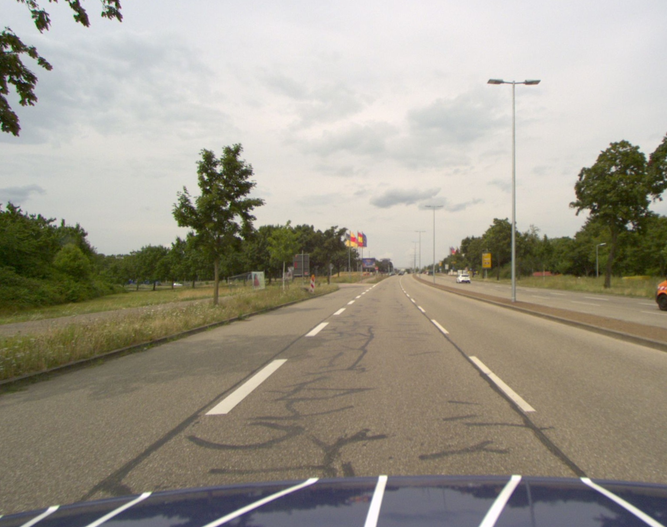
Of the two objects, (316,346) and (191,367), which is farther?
(316,346)

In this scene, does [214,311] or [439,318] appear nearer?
[439,318]

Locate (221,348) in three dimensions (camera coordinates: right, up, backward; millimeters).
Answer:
(-2629, -2108, -10007)

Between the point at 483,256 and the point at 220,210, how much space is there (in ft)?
224

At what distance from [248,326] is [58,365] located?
680 centimetres

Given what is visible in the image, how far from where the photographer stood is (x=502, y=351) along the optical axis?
7743 millimetres

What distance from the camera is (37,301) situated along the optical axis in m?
39.6

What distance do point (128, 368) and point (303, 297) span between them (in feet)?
62.5

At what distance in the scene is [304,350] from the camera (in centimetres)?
919

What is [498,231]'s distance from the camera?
56.0 m

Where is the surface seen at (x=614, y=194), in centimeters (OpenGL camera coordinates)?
(2109, 516, -2704)

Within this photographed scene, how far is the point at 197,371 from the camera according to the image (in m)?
7.69

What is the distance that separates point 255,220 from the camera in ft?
58.5

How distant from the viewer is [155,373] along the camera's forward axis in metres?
7.75

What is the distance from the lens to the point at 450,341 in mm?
9316

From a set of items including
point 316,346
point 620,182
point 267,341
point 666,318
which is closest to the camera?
point 316,346

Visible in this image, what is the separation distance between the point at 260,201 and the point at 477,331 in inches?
439

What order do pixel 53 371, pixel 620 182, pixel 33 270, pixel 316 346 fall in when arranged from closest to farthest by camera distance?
pixel 53 371 < pixel 316 346 < pixel 620 182 < pixel 33 270

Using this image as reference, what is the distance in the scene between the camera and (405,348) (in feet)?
28.4

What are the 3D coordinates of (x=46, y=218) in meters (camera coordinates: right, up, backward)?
(-42.12, 6.54, -65.91)

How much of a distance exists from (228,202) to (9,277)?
3368cm

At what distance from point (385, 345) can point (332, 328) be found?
3836 mm
